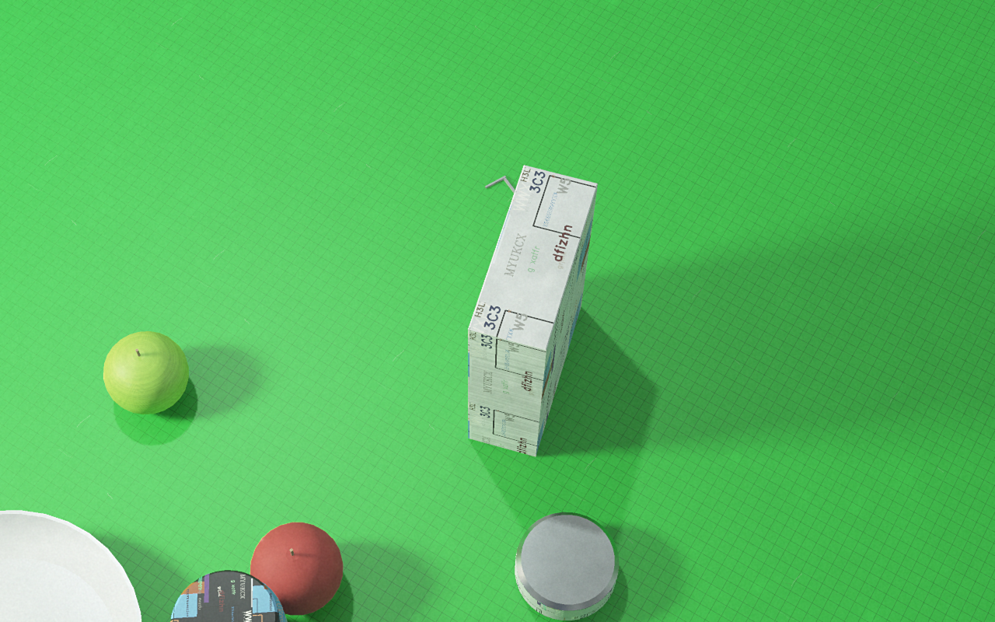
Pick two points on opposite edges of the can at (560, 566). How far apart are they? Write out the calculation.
Real size ~ 8.4 cm
Edges: (515, 566), (618, 566)
Size in the image = 618 - 515 = 103 px
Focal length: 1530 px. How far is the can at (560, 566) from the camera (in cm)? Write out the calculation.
Distance = focal length * real size / size in the image = 1530 * 8.4 / 103 = 124.8 cm
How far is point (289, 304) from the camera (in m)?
1.40
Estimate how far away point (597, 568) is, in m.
1.25
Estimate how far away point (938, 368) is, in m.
1.38
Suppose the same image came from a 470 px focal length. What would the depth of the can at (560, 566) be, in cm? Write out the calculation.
Distance = focal length * real size / size in the image = 470 * 8.4 / 103 = 38.3 cm
